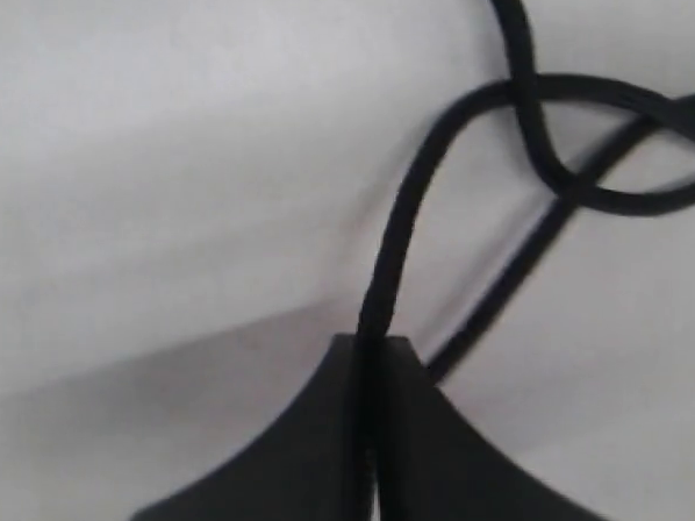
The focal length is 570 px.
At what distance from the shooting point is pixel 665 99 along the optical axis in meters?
0.162

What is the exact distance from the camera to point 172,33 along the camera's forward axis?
144mm

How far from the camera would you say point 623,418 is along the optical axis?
18.8 centimetres

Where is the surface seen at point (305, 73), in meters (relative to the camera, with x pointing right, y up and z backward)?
(-0.011, 0.049, -0.150)

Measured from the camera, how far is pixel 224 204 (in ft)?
0.507

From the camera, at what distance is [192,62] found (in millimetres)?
146

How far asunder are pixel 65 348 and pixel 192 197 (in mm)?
53

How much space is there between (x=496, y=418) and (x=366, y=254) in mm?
68

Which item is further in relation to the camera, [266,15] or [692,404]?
[692,404]

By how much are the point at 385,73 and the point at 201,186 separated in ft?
0.190

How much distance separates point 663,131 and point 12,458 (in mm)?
206

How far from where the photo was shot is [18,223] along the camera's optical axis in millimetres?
149

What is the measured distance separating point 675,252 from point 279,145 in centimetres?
12.5

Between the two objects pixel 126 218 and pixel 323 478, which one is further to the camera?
pixel 126 218

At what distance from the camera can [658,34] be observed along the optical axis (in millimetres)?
160

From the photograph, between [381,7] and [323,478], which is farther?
[381,7]

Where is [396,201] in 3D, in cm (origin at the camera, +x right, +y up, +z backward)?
(1.3, 1.6, -15.4)

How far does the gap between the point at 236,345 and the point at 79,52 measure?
0.086 meters

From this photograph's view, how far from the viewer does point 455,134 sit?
157mm

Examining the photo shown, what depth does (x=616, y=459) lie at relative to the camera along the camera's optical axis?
0.192m

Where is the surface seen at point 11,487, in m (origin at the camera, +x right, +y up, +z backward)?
(-0.092, -0.062, -0.162)

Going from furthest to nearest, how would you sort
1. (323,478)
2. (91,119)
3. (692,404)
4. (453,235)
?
(692,404)
(453,235)
(91,119)
(323,478)

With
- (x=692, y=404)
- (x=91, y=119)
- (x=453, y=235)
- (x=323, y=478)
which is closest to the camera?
(x=323, y=478)
